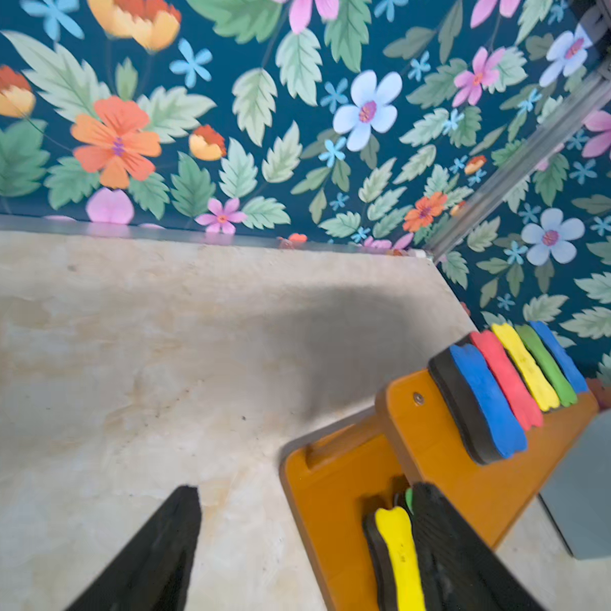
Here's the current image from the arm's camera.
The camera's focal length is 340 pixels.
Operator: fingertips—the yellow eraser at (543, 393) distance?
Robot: Something like 22.3 cm.
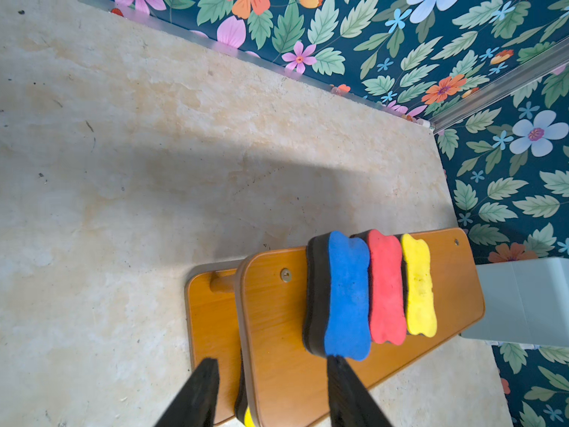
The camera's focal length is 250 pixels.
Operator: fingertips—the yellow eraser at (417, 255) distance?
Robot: Something like 15.6 cm.
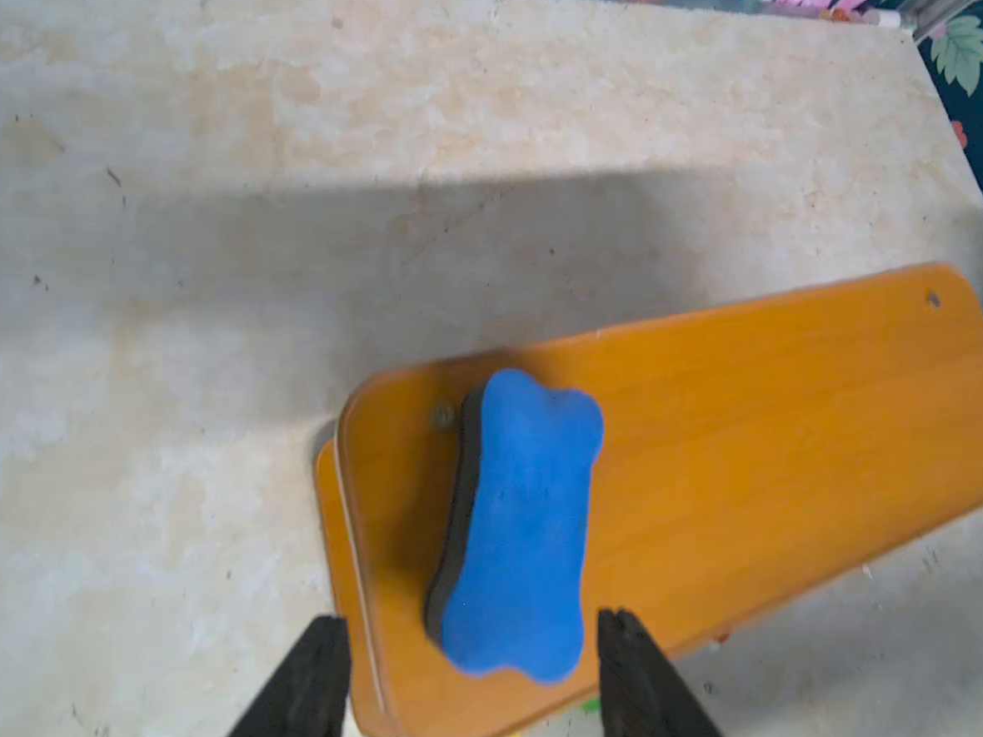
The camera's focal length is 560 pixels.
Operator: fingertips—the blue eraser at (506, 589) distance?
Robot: Something like 4.7 cm.
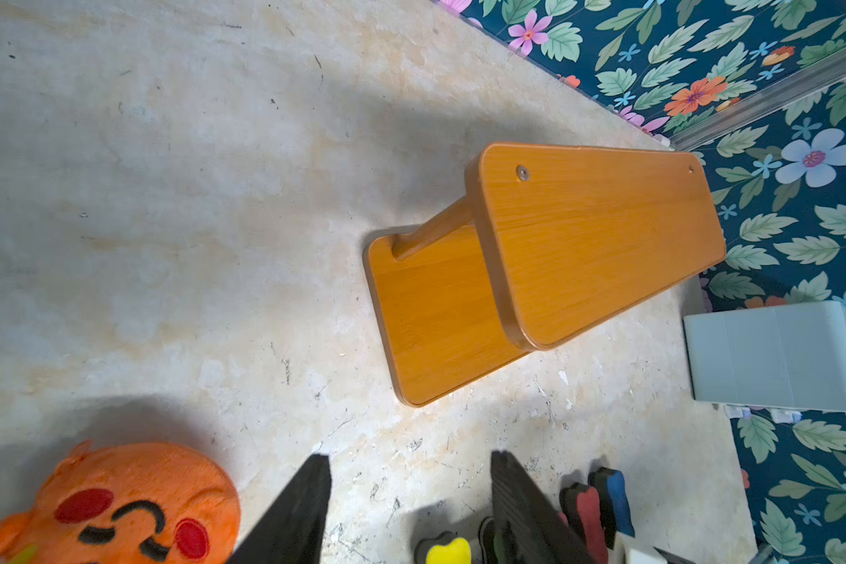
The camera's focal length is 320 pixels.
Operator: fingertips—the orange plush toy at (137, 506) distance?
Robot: Something like 13.4 cm.
